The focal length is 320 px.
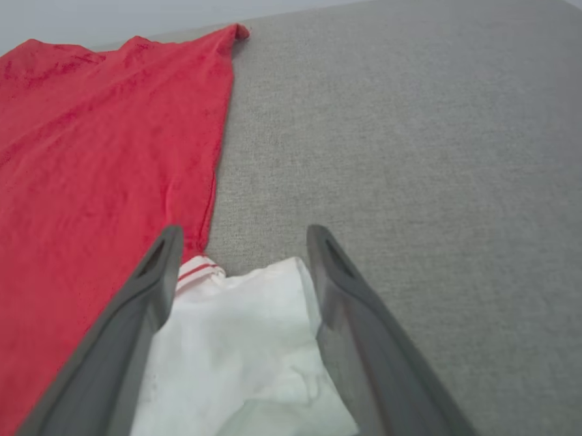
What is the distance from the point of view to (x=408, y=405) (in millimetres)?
63

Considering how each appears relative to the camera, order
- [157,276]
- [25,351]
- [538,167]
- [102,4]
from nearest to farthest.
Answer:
[157,276] → [25,351] → [538,167] → [102,4]

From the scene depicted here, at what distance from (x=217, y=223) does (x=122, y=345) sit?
0.13 metres

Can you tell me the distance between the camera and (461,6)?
35.7 cm

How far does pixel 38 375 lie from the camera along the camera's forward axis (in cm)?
14.1

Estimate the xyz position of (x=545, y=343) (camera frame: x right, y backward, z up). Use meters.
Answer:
(0.112, -0.154, -0.056)

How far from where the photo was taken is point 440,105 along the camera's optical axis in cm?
24.8

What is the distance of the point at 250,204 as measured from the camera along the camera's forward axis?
7.80 inches

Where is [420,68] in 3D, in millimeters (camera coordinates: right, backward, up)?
(106, -279, 125)

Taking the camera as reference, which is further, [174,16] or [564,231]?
[174,16]

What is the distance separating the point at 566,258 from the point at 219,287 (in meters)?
0.18

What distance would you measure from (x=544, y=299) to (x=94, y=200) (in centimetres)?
26.1

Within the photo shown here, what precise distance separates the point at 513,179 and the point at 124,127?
27.4cm

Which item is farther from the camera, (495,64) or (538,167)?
(495,64)

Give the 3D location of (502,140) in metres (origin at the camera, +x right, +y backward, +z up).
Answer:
(0.136, -0.226, 0.050)

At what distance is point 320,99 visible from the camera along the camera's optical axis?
10.05 inches

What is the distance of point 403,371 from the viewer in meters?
0.07

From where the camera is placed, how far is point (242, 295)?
0.484 feet

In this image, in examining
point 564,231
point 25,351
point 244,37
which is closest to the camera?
point 25,351

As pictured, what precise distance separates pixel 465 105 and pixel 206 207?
0.20 m

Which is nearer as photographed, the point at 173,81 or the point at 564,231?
the point at 564,231

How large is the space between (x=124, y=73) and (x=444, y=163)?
0.942ft

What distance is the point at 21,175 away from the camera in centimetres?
21.7
